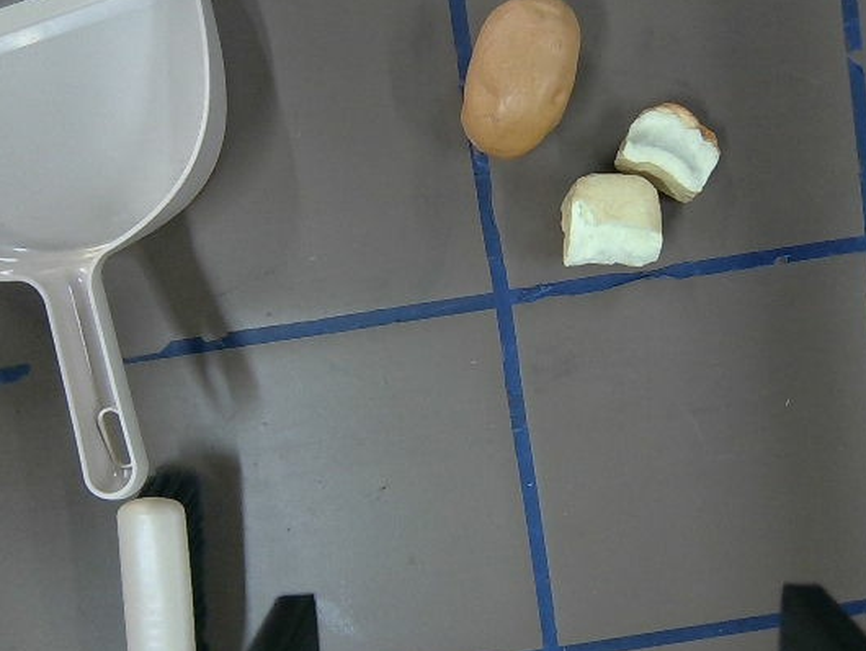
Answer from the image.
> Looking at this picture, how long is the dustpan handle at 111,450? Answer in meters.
0.127
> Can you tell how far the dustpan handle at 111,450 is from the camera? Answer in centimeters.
40.1
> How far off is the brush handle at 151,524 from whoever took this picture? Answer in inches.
17.0
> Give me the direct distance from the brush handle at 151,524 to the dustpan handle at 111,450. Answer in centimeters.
5.6
